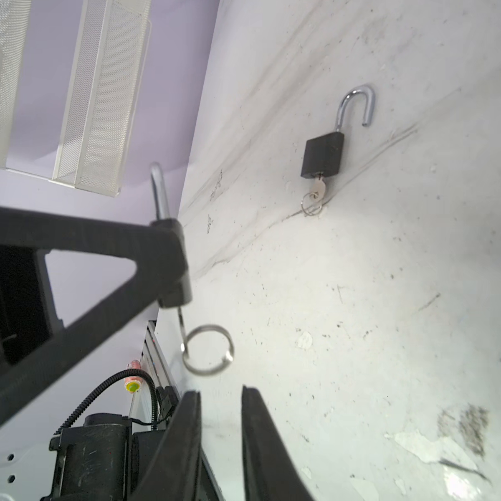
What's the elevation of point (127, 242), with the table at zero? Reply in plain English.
Its height is 0.149 metres.
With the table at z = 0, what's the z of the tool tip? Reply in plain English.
I'd estimate 0.113 metres.
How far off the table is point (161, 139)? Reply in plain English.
It's 0.052 metres up.
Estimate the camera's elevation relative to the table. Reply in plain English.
The camera is at 0.161 metres.
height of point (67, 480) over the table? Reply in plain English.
It's 0.138 metres up.
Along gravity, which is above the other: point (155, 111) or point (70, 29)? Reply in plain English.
Point (70, 29) is higher.
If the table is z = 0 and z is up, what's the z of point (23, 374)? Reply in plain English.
Its height is 0.169 metres.
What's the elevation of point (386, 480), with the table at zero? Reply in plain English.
Its height is 0.000 metres.
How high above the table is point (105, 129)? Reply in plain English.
Its height is 0.160 metres.
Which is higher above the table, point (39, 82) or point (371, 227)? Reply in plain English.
It's point (39, 82).
